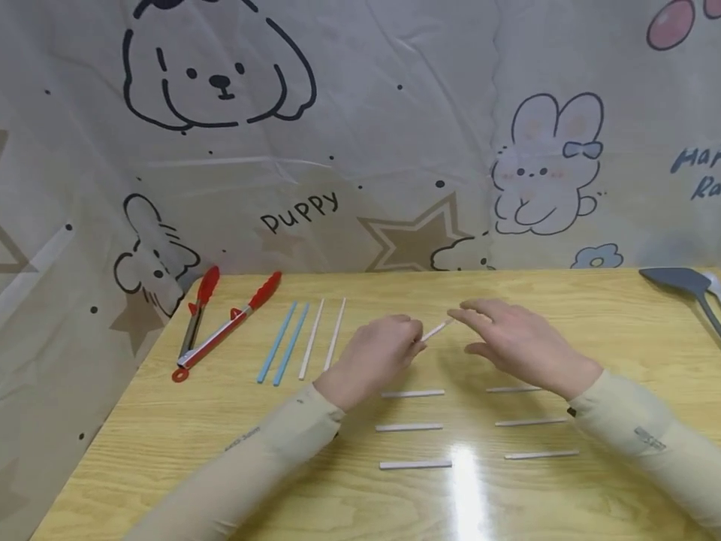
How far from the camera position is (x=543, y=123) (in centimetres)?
47.3

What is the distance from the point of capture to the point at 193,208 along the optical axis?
639 mm

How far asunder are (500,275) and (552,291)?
0.317 ft

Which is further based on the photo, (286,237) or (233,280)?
(233,280)

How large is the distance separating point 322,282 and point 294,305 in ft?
0.244

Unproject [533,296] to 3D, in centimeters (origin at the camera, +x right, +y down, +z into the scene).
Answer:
(30.1, 5.1, 61.1)

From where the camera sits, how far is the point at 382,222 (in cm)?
60.9

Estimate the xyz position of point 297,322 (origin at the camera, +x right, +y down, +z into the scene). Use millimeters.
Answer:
(-104, 98, 638)

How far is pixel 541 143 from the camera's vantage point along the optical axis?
496mm

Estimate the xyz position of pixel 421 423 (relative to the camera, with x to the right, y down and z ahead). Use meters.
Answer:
(0.080, 0.224, 0.478)

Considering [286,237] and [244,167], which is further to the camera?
[286,237]

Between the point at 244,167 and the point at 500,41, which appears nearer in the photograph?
the point at 500,41

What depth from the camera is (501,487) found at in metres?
0.401

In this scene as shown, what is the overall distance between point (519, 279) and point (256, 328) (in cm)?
47.1

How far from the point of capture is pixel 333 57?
43.9cm

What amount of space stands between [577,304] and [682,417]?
8.62 inches

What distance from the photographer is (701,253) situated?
0.582 metres

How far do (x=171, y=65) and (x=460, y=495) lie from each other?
64.3cm

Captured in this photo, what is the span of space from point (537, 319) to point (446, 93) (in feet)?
1.084

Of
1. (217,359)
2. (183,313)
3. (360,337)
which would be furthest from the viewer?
(183,313)

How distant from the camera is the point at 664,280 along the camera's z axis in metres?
0.592

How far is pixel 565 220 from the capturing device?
1.898 ft

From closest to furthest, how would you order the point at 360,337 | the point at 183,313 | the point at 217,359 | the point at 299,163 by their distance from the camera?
the point at 360,337 → the point at 299,163 → the point at 217,359 → the point at 183,313
